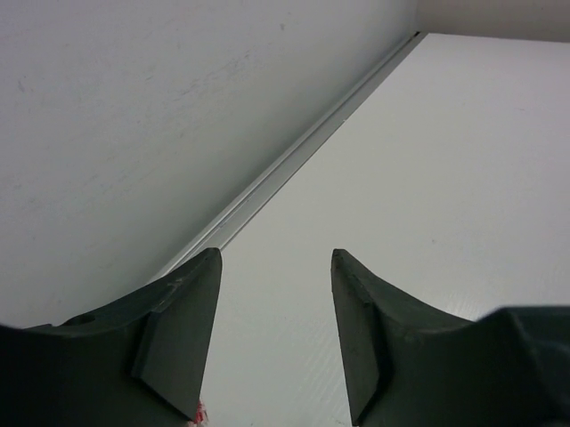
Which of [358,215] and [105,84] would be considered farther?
[358,215]

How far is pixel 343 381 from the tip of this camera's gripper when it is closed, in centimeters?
15.8

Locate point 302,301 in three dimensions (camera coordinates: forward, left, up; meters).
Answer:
(0.309, -0.013, -0.074)

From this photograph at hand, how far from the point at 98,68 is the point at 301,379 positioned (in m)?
0.294

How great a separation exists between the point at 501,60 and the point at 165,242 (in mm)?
628

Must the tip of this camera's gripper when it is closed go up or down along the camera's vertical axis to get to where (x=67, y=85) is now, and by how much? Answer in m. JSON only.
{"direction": "up", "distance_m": 0.118}

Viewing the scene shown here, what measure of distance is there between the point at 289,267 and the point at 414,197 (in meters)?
0.164

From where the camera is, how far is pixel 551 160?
402 millimetres

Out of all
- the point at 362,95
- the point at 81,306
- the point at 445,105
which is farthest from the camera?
the point at 362,95

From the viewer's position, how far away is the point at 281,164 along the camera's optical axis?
0.490 meters

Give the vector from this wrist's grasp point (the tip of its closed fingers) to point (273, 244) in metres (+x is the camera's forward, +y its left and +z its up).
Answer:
(0.211, 0.008, -0.011)

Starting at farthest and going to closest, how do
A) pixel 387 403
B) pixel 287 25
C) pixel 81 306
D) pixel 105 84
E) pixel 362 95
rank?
1. pixel 362 95
2. pixel 287 25
3. pixel 81 306
4. pixel 105 84
5. pixel 387 403

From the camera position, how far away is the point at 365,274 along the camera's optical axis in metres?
0.110

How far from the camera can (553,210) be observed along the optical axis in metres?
0.348

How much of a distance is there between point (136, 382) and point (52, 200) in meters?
0.271

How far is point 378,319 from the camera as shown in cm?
7.4

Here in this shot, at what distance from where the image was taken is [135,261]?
1.209 feet

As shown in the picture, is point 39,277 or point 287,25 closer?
point 39,277

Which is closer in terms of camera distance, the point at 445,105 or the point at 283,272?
the point at 283,272

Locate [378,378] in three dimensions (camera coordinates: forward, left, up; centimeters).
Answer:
(7.2, -1.9, -3.3)

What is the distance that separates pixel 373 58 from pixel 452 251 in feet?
1.665

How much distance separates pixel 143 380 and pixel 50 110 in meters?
0.267

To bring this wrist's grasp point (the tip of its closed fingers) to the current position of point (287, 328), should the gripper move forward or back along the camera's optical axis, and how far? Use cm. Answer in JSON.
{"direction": "forward", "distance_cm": 14.3}

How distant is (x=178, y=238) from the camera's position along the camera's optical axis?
409mm

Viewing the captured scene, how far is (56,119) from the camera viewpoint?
0.873 ft

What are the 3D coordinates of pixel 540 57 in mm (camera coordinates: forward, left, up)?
(589, -432, 275)

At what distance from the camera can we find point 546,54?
1.948 ft
